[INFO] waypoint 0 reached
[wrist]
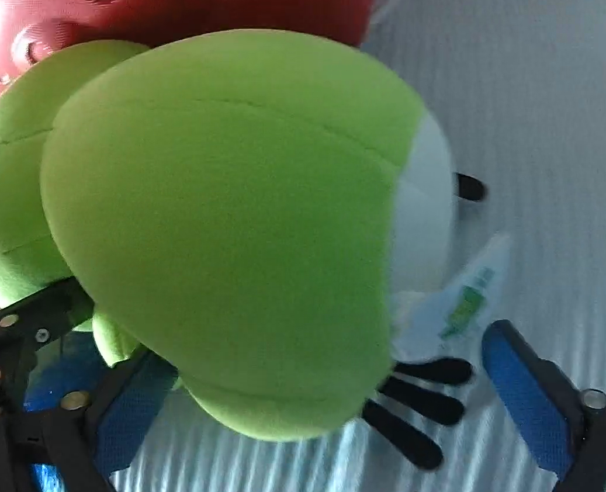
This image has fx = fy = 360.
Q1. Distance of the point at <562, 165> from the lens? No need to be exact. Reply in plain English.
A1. 12 centimetres from the camera.

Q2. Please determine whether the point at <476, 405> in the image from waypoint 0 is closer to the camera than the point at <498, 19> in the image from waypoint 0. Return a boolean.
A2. true

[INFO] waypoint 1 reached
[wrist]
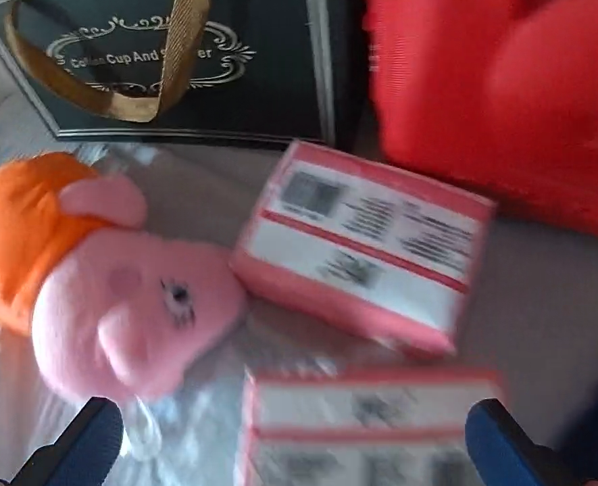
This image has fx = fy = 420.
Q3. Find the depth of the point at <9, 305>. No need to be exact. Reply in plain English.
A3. Approximately 22 centimetres.

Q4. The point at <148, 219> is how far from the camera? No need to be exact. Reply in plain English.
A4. The point at <148, 219> sits about 31 centimetres away.

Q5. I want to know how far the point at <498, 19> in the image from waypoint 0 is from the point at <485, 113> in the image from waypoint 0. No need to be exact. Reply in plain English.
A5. 9 centimetres or so.

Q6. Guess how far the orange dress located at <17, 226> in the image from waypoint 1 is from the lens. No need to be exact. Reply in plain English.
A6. About 23 centimetres from the camera.

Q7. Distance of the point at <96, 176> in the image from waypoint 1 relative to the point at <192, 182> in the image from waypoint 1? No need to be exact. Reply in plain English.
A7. Around 8 centimetres.

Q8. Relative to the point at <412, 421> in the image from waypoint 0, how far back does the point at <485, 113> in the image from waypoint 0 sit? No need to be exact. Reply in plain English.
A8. The gap is 3 centimetres.

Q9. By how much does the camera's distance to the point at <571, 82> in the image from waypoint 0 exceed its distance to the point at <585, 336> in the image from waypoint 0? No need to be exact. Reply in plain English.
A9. 3 centimetres, approximately.

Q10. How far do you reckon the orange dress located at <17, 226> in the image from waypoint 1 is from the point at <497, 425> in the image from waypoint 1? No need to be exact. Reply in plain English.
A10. Roughly 28 centimetres in a straight line.

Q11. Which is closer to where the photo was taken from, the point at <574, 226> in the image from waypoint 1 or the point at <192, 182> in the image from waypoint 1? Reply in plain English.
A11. The point at <574, 226> in the image from waypoint 1 is closer.

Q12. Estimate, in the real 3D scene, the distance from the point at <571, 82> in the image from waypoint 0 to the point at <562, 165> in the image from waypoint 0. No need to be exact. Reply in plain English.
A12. It comes to 6 centimetres.

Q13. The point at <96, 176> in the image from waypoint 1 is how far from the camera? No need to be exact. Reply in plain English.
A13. I'd say 29 centimetres.

